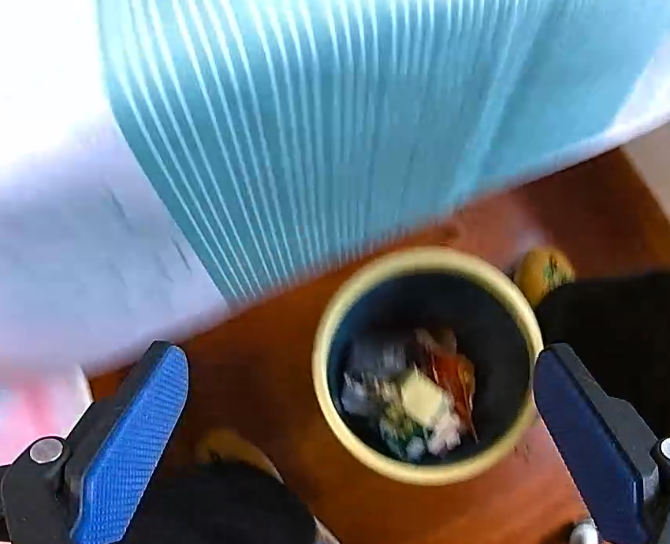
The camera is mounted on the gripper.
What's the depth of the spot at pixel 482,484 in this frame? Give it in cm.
67.1 centimeters.

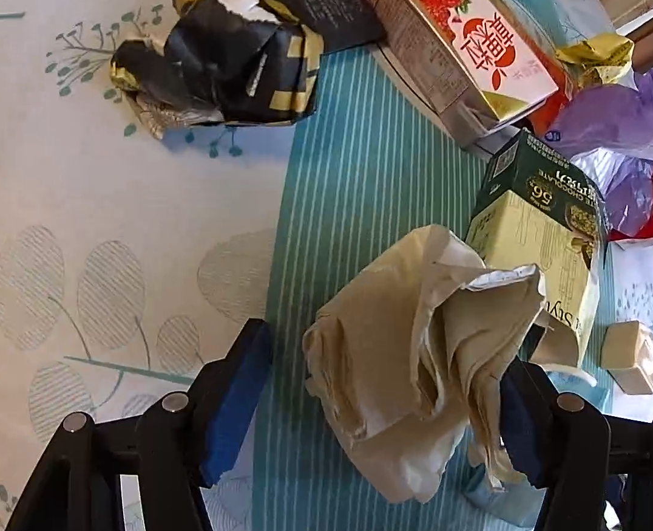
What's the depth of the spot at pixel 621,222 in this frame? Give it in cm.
18.2 centimeters.

